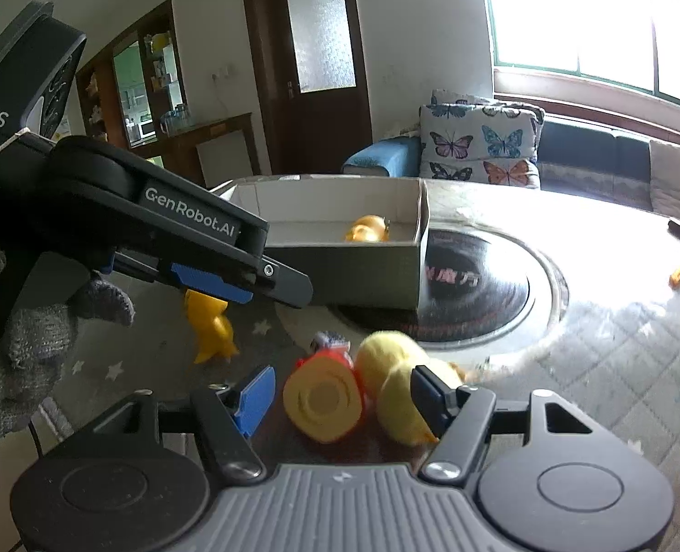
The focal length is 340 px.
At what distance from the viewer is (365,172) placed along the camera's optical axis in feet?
4.427

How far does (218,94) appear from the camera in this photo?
2367 millimetres

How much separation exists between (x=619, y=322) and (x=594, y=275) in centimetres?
8.9

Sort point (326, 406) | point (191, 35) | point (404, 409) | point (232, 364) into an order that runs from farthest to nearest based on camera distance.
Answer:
point (191, 35) → point (232, 364) → point (326, 406) → point (404, 409)

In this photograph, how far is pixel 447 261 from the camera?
0.396 meters

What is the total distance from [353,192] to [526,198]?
331mm

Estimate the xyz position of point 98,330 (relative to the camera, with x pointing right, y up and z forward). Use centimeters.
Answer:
(-31.2, -6.7, 35.5)

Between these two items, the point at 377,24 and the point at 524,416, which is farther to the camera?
the point at 377,24

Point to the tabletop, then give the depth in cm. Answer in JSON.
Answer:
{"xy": [617, 338], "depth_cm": 24.2}

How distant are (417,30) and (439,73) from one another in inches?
11.92

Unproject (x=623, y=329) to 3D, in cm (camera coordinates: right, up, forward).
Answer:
(28.4, -5.0, 24.9)

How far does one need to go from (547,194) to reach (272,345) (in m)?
0.567

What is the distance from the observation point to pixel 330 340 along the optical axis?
255 mm

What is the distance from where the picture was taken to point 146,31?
2.295 m

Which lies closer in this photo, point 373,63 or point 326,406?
point 326,406

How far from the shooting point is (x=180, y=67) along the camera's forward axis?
2341mm

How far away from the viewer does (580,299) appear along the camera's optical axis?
29.9cm

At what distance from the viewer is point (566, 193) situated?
1.391 metres
